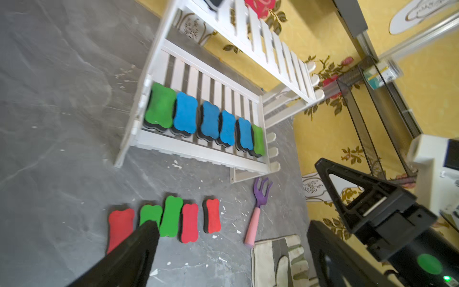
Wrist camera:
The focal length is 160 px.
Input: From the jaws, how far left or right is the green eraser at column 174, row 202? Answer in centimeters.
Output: left: 11.9 cm
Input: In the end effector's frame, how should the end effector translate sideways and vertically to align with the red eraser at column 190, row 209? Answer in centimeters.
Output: left: 8.9 cm, down: 20.3 cm
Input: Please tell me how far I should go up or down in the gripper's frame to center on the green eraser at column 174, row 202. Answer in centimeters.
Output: down: 17.9 cm
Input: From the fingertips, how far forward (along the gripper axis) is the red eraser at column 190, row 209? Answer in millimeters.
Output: 189 mm
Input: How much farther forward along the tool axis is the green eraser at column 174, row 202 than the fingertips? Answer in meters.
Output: 0.185 m
